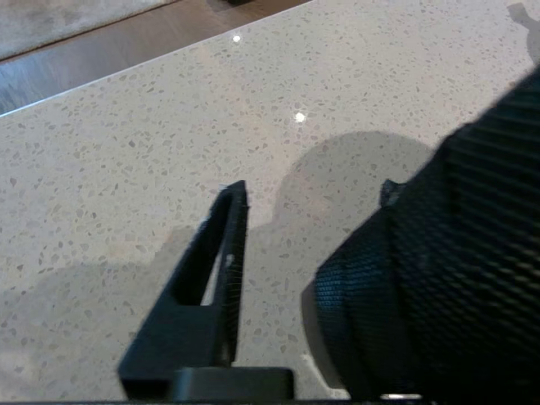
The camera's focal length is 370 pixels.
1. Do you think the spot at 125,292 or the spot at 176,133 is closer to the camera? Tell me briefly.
It looks like the spot at 125,292 is nearer.
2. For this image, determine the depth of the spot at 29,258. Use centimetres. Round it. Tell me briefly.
That's 18 centimeters.
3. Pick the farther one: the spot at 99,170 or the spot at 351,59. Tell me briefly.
The spot at 351,59 is farther.
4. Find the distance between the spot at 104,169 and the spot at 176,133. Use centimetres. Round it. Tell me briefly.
5 centimeters or so.
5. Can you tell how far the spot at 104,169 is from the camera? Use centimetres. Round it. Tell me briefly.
It's about 21 centimeters away.
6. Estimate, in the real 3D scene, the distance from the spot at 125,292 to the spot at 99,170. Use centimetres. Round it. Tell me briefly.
About 7 centimeters.
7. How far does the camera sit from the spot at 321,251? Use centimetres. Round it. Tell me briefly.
19 centimeters from the camera.
